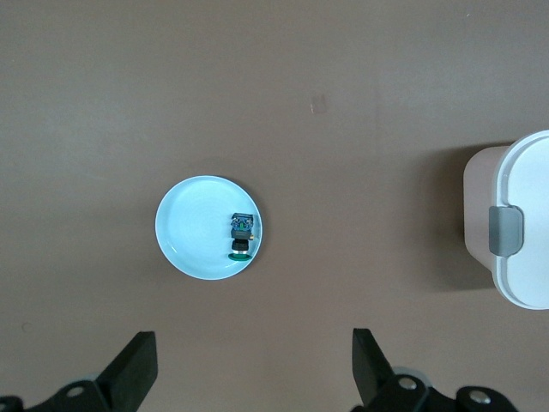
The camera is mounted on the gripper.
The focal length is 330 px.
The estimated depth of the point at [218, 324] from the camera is 62 centimetres.
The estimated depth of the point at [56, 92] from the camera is 55 centimetres.
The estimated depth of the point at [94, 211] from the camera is 59 centimetres.
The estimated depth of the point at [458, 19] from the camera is 51 centimetres.
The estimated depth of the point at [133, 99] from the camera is 55 centimetres.
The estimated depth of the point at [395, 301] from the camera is 60 centimetres.
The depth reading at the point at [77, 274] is 61 centimetres.
